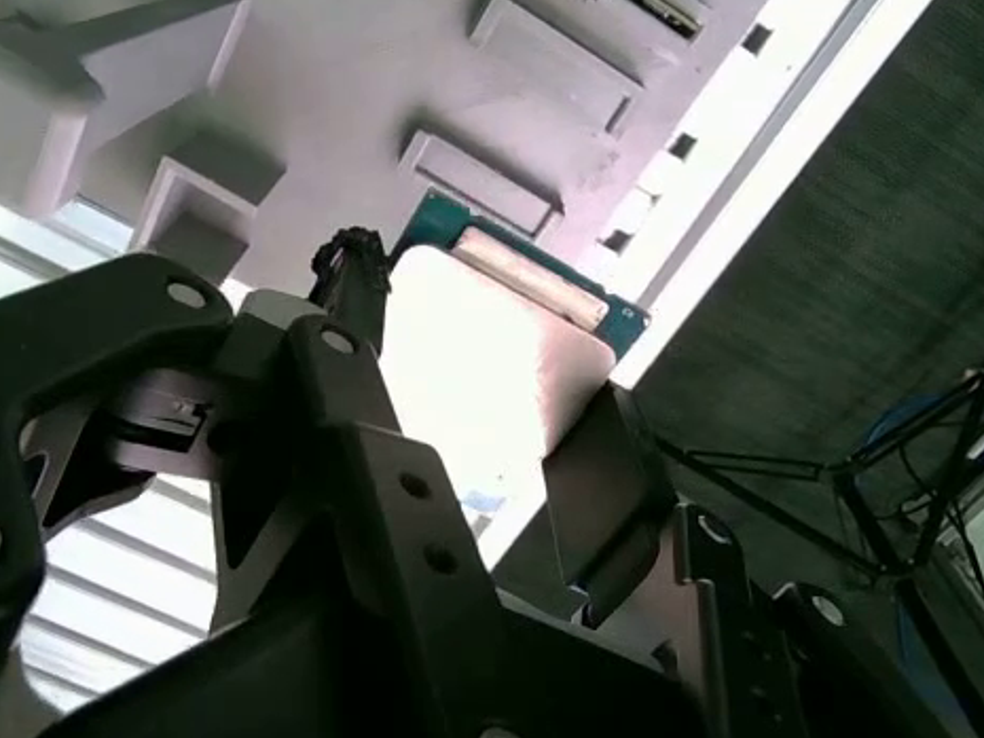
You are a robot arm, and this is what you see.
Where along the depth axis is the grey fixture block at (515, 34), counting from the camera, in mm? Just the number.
259
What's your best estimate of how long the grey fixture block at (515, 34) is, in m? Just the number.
0.055
